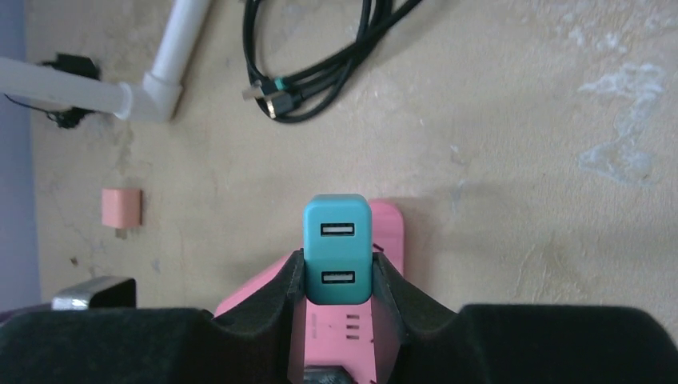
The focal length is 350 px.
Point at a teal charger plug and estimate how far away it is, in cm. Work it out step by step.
Position in the image: (337, 214)
Edge pixels: (337, 194), (337, 304)
Apparent size = 304 - 194 = 110 px
True size ≈ 4.0 cm
Distance from the camera = focal length * true size / apparent size = 350 * 4.0 / 110 = 12.7 cm
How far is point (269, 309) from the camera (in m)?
0.08
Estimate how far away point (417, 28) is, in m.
0.22
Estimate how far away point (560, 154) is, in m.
0.18
